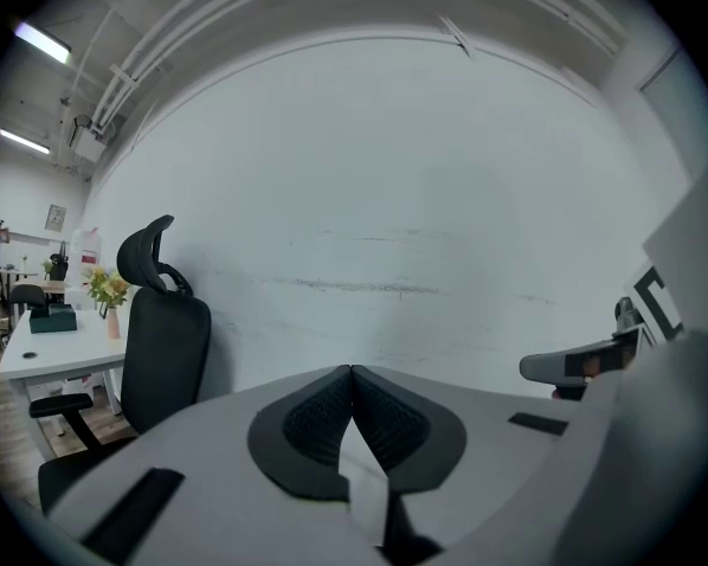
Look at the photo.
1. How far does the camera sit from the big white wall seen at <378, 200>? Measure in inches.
The depth of the big white wall seen at <378, 200> is 13.3 in.
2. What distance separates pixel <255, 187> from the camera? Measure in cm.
The camera sees pixel <255, 187> at a depth of 38.2 cm.
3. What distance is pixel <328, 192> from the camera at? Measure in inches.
The camera sees pixel <328, 192> at a depth of 13.9 in.
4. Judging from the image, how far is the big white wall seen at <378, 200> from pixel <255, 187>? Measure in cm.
The straight-line distance between the big white wall seen at <378, 200> and pixel <255, 187> is 30.9 cm.
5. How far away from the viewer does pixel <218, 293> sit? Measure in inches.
Pixel <218, 293> lies at roughly 14.9 in from the camera.
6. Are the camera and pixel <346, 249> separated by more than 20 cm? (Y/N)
Y
